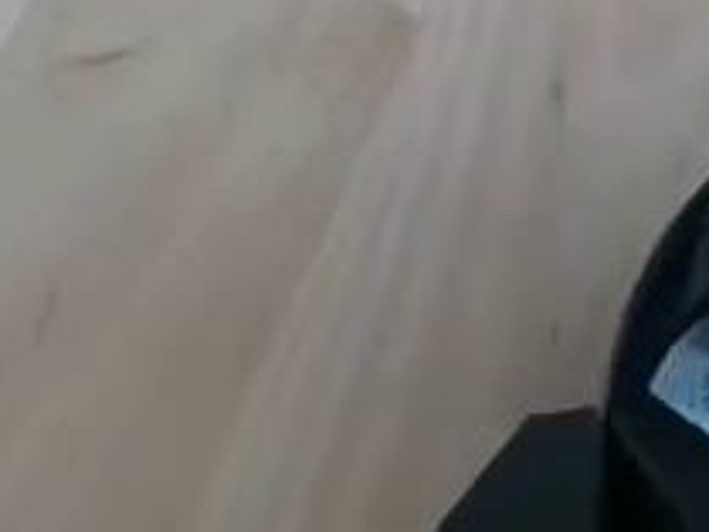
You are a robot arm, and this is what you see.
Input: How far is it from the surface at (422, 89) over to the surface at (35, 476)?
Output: About 7 centimetres apart.
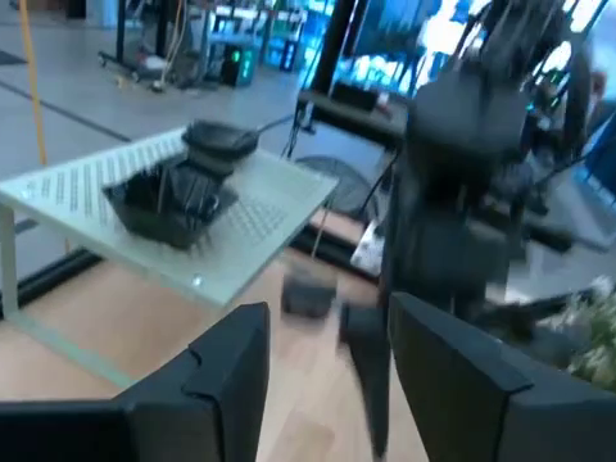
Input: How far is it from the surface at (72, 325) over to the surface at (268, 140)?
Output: About 339 centimetres apart.
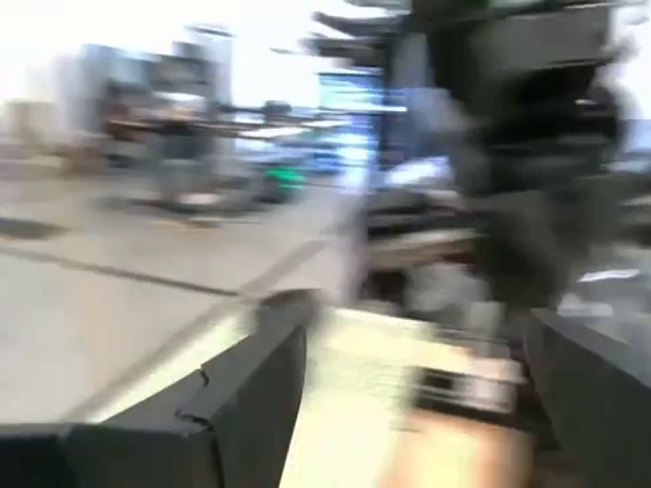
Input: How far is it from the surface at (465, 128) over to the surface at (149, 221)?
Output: About 446 centimetres apart.
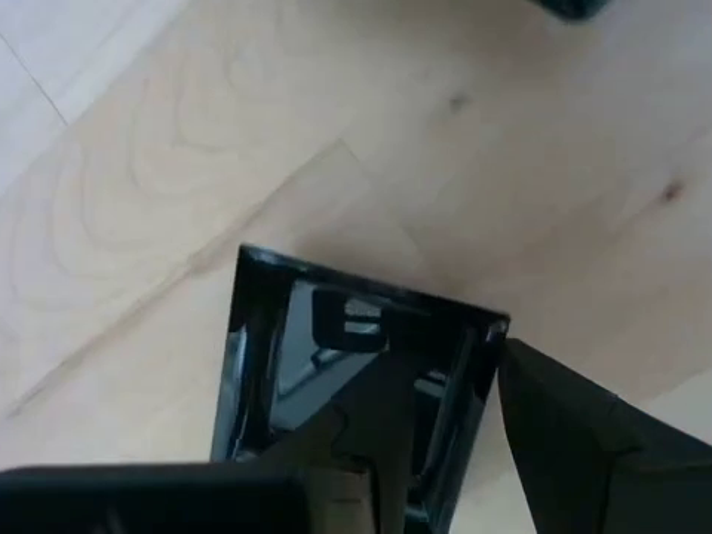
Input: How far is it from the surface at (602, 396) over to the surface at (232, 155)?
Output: About 10 centimetres apart.
